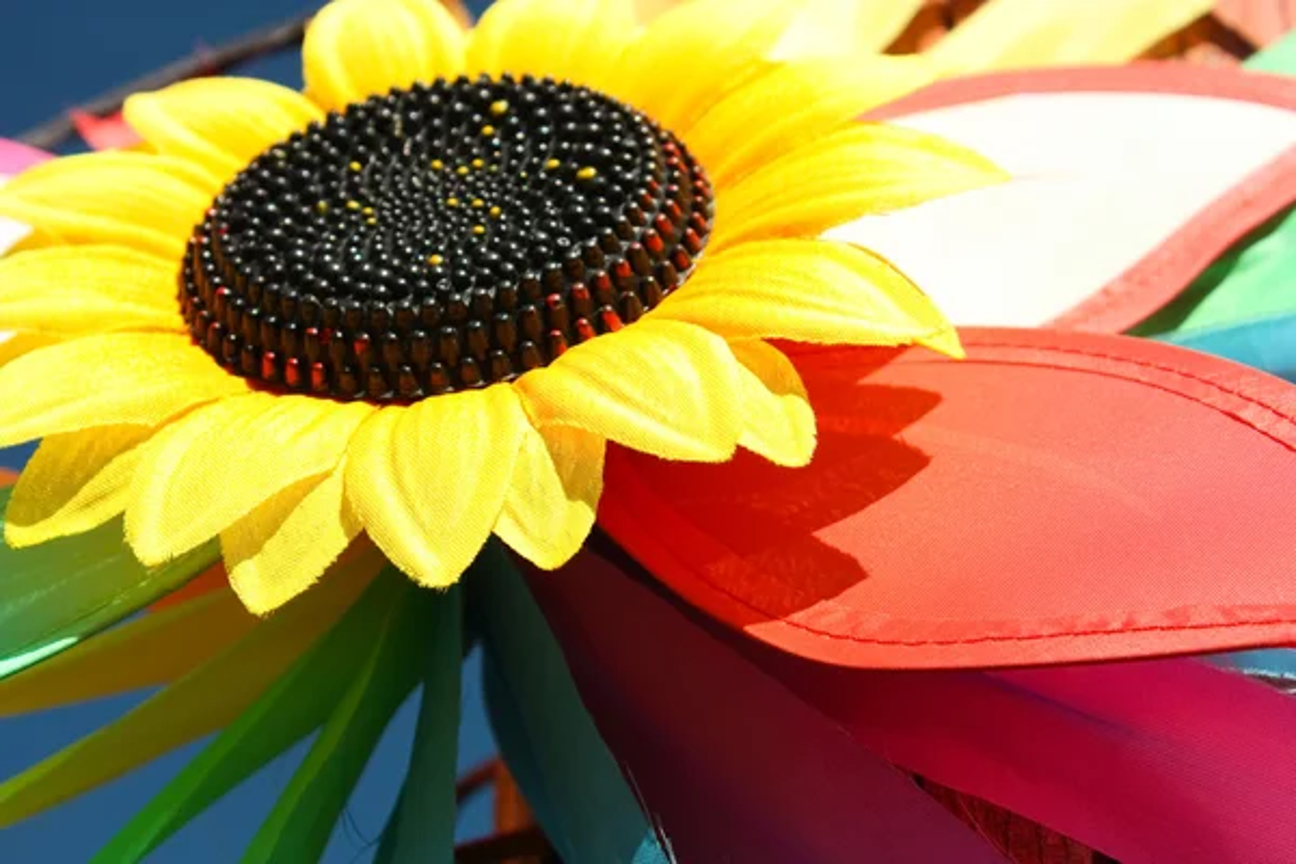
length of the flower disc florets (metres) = 0.07
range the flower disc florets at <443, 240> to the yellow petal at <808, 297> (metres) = 0.05
